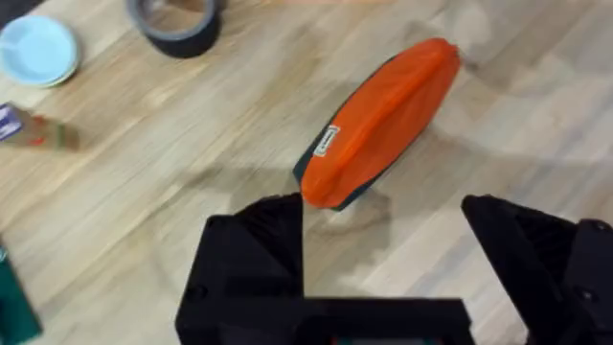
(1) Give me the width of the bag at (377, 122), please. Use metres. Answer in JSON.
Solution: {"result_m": 0.089}
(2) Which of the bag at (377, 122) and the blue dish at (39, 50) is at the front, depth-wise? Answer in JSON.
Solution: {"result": "bag"}
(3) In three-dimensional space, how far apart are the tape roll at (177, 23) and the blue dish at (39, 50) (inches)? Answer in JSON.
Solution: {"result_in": 6.0}
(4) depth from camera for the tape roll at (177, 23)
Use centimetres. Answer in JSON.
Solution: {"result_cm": 42.0}
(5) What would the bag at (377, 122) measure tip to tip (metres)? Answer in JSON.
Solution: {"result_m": 0.224}
